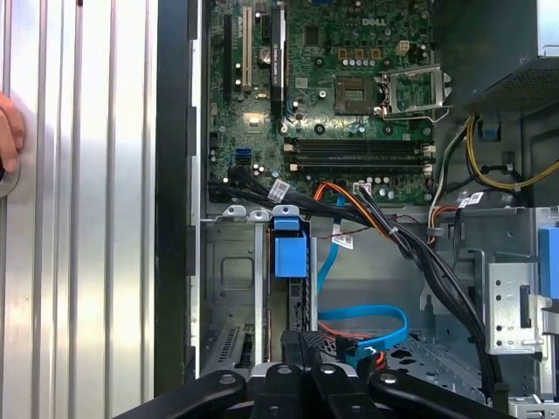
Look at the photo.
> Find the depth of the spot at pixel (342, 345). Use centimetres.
19.7
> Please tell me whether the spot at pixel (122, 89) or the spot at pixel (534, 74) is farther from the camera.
spot at pixel (122, 89)
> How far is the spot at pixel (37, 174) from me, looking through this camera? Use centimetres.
38.6
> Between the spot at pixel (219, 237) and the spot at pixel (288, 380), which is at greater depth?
spot at pixel (219, 237)
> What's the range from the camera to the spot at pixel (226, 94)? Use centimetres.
37.4
